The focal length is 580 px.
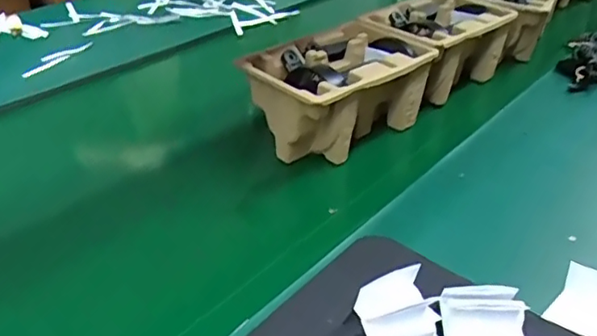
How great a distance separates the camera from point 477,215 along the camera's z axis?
2.028 feet

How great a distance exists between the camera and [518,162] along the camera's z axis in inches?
28.75

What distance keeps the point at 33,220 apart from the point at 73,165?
0.191 m

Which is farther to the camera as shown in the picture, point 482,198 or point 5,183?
point 5,183

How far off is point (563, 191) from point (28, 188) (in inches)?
51.43

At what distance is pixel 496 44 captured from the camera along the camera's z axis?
85.8cm

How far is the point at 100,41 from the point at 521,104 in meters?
0.708

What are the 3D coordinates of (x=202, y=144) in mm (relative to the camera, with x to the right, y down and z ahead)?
(-248, -60, 1501)

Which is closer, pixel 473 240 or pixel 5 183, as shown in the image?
pixel 473 240

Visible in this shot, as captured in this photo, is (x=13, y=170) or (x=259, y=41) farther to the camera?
(x=13, y=170)

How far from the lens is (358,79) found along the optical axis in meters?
0.658

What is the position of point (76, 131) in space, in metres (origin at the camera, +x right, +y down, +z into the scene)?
(-0.550, -0.091, 1.436)

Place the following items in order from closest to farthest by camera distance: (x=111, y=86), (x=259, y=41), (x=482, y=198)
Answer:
(x=482, y=198) < (x=259, y=41) < (x=111, y=86)

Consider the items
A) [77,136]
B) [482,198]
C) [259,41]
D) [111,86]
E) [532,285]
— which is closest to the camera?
[532,285]

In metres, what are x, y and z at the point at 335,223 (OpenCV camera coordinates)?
(0.042, 0.063, 0.662)

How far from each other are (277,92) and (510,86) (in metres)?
0.542

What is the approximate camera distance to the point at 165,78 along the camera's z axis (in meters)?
1.292

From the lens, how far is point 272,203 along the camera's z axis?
0.697 meters

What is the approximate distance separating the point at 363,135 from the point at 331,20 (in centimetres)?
100.9

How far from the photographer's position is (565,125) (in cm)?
81.7

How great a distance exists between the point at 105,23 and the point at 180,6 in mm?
147

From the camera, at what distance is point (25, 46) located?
39.25 inches

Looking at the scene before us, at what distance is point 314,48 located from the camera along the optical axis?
0.721 m
